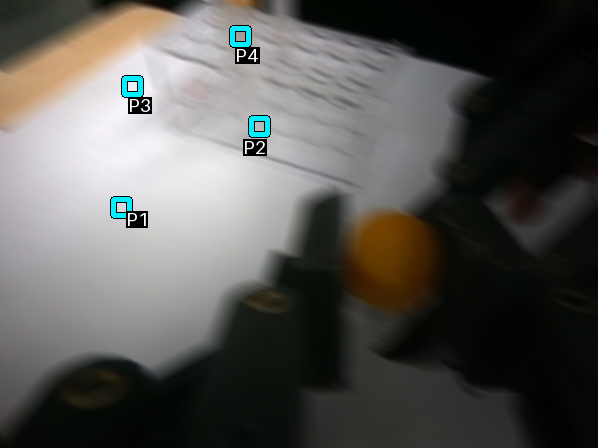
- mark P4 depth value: 10.8 in.
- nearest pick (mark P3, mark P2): Mark P2.
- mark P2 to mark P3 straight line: 5.2 in.
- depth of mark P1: 11.9 in.
